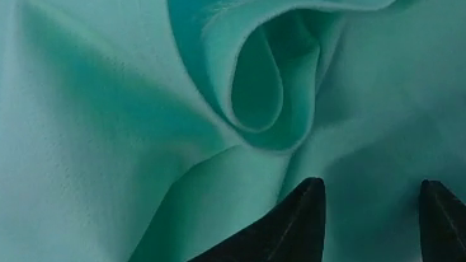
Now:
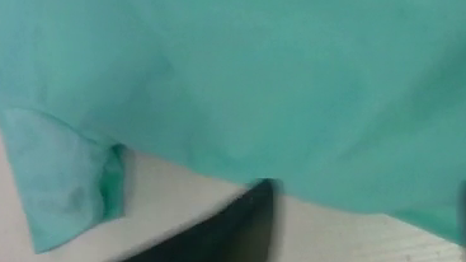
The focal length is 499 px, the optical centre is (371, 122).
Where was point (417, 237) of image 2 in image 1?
out of view
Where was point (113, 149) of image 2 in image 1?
out of view
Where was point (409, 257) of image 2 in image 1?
out of view
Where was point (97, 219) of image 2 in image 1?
out of view
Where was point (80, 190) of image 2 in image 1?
out of view
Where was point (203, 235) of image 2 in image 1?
on the gripper
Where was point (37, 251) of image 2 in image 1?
out of view
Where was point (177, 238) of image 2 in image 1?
on the gripper
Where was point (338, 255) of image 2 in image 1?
out of view
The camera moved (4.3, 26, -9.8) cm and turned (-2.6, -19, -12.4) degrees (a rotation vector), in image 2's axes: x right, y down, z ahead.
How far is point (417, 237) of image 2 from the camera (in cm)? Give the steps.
Match in image 1: out of view, so can't triangulate
Depth ≈ 28.0 cm
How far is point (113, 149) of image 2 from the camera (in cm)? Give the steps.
Match in image 1: out of view, so can't triangulate
Depth ≈ 39.1 cm
